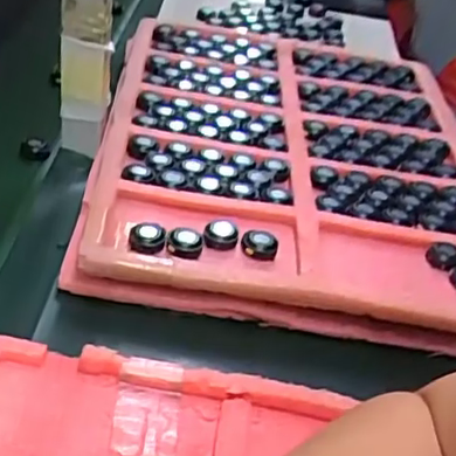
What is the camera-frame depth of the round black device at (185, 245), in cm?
55.3
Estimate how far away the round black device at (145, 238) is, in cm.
55.6
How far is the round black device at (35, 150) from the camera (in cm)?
72.5
